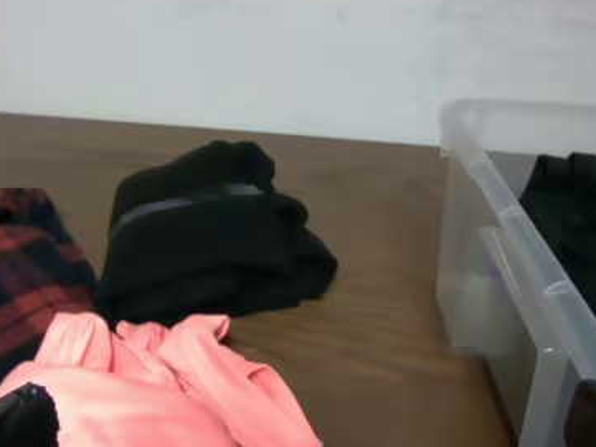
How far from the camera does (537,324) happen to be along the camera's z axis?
0.191 metres

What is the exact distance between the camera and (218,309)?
1.131 feet

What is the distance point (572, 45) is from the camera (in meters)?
0.529

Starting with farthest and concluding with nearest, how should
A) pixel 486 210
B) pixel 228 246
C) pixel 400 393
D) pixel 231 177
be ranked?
pixel 231 177 → pixel 228 246 → pixel 400 393 → pixel 486 210

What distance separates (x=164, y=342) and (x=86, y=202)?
9.06 inches

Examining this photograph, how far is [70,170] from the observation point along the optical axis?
52.1 centimetres

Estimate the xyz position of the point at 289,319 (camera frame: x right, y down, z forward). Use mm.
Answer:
(-5, 64, 357)

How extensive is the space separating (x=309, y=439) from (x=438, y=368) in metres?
0.108

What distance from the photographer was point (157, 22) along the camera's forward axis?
566 mm

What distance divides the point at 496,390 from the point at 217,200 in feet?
0.722

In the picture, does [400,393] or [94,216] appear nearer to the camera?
[400,393]

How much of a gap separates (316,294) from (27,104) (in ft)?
1.522

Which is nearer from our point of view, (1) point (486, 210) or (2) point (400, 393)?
(1) point (486, 210)

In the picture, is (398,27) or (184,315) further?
(398,27)

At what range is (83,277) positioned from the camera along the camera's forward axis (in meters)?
0.354

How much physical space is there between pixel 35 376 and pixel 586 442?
0.234m

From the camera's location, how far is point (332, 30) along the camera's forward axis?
550mm

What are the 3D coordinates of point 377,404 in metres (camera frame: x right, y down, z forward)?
(0.044, 0.102, 0.300)

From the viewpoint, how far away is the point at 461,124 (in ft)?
1.019

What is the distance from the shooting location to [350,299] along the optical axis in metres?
0.376

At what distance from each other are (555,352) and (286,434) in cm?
12.9

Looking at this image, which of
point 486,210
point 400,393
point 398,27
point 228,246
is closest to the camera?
point 486,210

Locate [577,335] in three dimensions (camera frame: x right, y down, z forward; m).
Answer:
(0.088, 0.036, 0.168)
